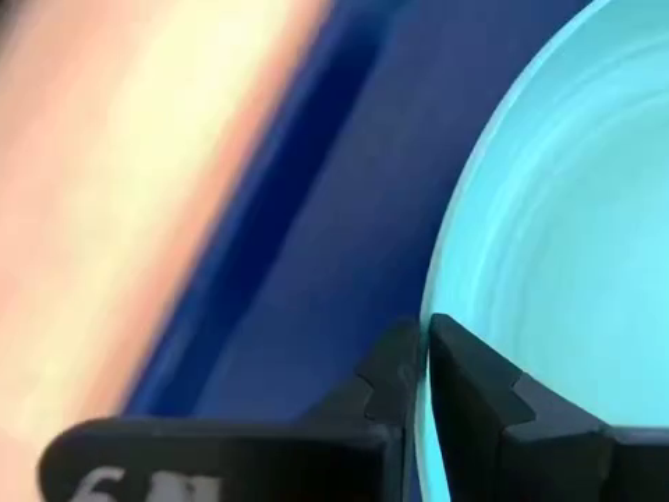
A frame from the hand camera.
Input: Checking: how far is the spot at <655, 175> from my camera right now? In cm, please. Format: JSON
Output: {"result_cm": 13.2}
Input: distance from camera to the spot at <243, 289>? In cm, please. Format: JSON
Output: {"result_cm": 18.4}
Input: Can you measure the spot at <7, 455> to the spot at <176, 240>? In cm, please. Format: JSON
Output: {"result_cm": 11.1}
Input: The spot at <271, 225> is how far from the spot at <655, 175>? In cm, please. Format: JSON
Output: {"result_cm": 13.7}
